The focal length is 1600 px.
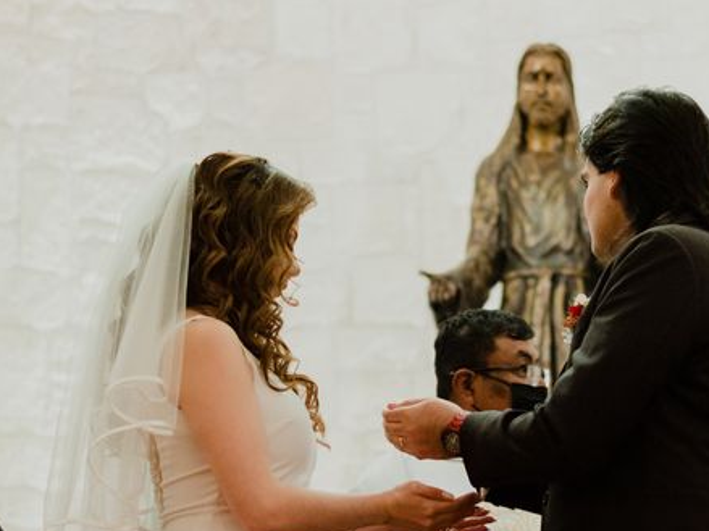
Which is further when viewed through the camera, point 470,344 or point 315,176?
point 315,176

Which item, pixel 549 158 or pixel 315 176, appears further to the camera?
pixel 315 176

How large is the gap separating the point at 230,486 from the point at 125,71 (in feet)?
20.1

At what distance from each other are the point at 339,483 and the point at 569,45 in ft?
8.90

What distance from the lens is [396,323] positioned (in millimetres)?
8633

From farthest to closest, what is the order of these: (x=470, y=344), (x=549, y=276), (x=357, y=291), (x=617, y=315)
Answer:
(x=357, y=291), (x=549, y=276), (x=470, y=344), (x=617, y=315)

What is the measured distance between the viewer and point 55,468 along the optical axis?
10.7 feet

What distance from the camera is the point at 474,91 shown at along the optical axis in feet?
29.2

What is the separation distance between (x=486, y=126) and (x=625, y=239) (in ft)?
19.2

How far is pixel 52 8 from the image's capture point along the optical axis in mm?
8890

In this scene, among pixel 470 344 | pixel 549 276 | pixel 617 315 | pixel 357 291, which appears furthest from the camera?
pixel 357 291

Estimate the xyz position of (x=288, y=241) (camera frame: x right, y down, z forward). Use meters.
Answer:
(-0.14, -0.05, 3.33)

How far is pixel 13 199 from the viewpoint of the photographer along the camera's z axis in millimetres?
8673

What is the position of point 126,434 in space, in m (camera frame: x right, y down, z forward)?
(-0.45, 0.34, 3.19)

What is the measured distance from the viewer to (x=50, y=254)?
8690mm

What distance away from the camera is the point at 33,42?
29.0 ft

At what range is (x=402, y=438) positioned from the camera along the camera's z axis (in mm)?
3174

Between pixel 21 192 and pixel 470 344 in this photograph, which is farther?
pixel 21 192

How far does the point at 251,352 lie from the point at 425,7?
19.8ft

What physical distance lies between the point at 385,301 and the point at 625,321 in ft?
19.2

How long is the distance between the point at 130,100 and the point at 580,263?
115 inches

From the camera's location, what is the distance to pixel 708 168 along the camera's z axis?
9.98 ft

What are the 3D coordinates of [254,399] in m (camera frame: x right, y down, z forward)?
(-0.20, 0.26, 3.12)
